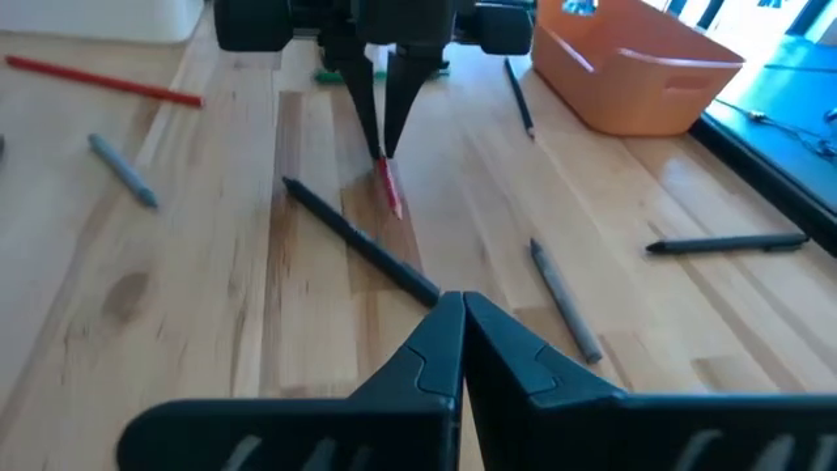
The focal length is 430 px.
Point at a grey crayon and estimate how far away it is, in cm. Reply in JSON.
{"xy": [585, 340], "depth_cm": 22.5}
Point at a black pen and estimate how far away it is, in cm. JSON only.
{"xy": [774, 242], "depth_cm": 31.1}
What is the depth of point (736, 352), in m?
0.239
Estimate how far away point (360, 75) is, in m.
0.270
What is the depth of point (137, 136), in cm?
29.6
